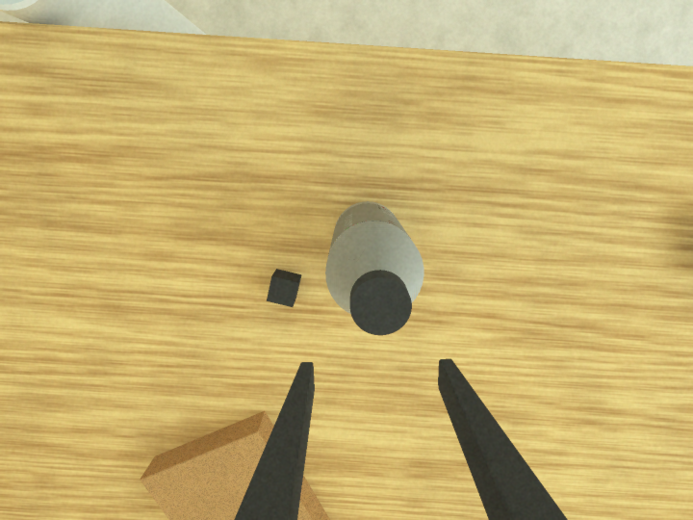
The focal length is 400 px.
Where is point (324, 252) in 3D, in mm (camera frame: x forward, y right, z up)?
(371, -20, 7)

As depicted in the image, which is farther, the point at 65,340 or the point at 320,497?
the point at 320,497

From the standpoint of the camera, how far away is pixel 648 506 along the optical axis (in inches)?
17.35

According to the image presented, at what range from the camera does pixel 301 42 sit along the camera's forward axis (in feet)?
1.070

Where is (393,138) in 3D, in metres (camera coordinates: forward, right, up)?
(0.344, 0.040, 0.105)

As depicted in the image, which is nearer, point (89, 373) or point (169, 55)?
point (169, 55)

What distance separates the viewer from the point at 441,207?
0.359 meters

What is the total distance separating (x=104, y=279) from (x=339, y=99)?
0.276 m

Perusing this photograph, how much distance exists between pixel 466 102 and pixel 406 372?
0.258 meters

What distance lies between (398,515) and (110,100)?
0.508m

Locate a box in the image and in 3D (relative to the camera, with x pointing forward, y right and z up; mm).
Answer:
(217,474), at (397, -129, -213)

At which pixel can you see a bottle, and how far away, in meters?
(374, 255), 0.217 meters

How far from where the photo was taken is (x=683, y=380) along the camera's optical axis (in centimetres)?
40.1

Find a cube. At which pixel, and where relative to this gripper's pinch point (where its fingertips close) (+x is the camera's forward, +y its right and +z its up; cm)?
(284, 288), offset (18.7, -6.8, 2.3)

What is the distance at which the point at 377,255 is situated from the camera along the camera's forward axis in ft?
0.712

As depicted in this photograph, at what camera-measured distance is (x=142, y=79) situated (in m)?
0.335

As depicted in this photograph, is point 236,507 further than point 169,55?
Yes

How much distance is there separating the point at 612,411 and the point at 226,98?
0.482 meters

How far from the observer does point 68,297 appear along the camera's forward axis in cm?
38.6

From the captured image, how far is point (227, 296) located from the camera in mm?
384
